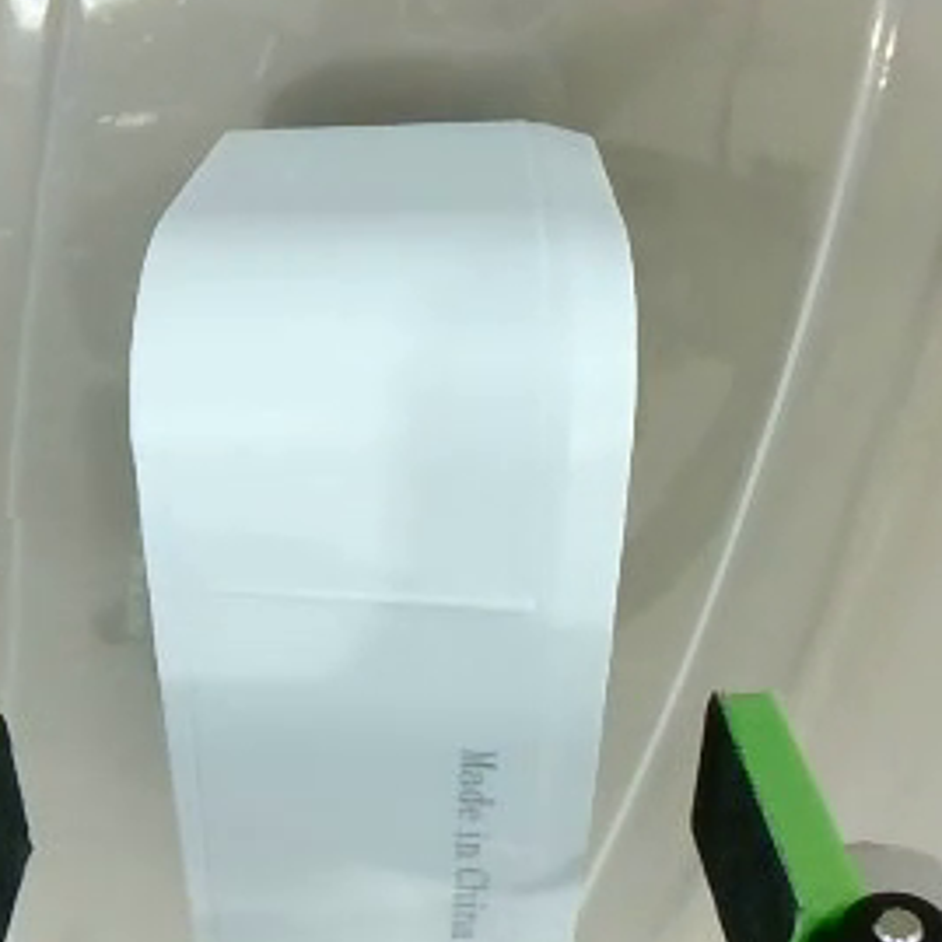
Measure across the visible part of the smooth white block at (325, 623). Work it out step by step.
True size ≈ 4.6 cm
Edges: (155, 623), (611, 623)
Size in pixels = 611 − 155 = 456 px
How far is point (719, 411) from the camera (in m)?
0.192
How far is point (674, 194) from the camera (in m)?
0.179
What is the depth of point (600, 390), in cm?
11.5
